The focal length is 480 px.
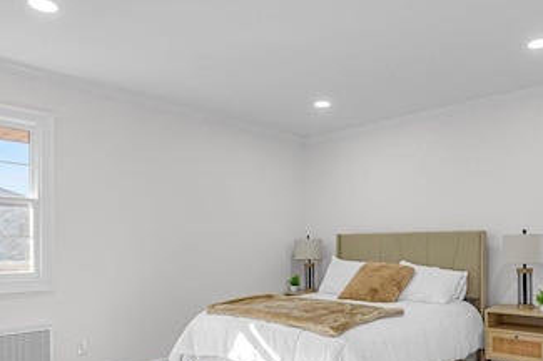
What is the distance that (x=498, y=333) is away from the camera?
3956 mm

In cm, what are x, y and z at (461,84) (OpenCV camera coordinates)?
(169, -83, 431)

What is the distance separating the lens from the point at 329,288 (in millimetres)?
5047

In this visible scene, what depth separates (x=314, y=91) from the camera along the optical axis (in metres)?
4.57

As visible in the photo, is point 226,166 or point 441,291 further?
point 226,166

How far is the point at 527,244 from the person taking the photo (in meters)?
4.00

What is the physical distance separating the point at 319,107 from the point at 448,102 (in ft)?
4.22

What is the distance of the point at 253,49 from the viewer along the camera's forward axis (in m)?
3.68

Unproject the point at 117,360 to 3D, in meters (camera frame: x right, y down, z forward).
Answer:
(-1.39, 1.64, 4.32)

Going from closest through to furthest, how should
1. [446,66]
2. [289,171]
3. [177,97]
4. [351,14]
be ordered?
[351,14] < [446,66] < [177,97] < [289,171]

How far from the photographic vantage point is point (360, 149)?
5757mm

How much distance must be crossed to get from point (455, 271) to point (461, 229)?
19.2 inches

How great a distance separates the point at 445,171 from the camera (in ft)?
16.3

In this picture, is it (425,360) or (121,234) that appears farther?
(121,234)

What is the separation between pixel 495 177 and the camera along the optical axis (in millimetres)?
4605

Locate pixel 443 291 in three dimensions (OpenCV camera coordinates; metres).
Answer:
(1.59, 1.03, 4.26)

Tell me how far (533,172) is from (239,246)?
3.11 meters

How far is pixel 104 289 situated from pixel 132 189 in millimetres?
952

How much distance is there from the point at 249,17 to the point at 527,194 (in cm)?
301

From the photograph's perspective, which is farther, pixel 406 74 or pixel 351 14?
pixel 406 74

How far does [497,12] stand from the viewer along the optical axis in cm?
303

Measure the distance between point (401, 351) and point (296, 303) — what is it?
42.7 inches

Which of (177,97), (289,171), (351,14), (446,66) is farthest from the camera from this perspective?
(289,171)
